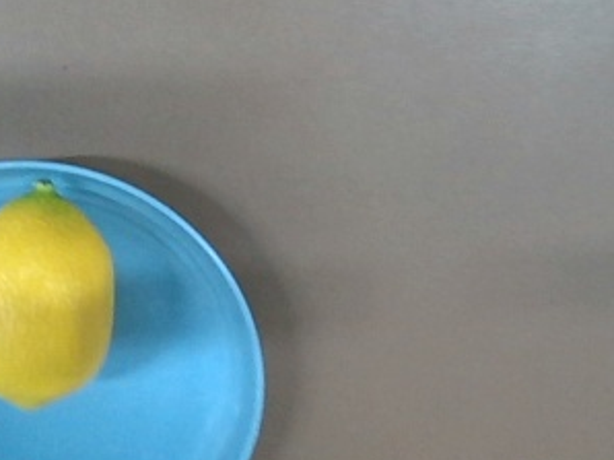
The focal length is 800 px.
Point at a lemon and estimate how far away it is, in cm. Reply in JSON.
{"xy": [33, 304], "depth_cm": 30.3}
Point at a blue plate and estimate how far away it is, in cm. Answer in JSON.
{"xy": [143, 452], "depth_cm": 36.8}
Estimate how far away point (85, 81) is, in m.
0.348
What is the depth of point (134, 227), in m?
0.348
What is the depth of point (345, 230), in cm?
36.6
